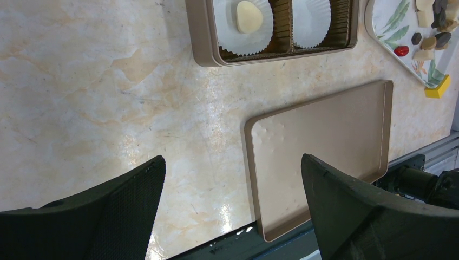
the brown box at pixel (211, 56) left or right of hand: left
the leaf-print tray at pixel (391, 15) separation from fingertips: 43 centimetres
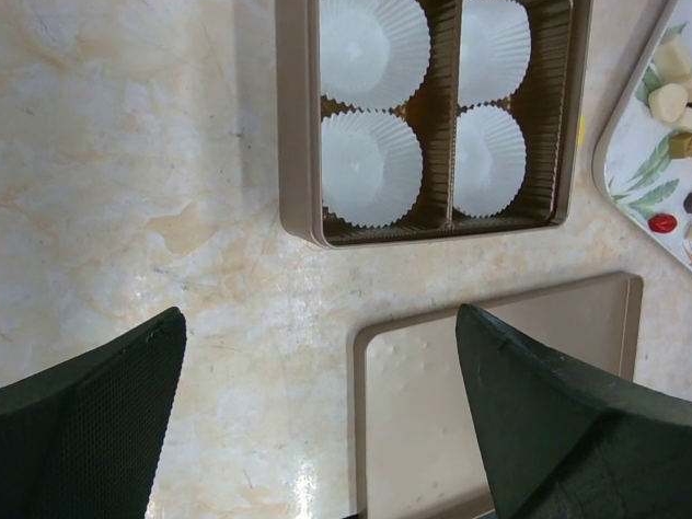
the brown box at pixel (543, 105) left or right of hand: right
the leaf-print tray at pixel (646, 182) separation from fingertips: 45 centimetres
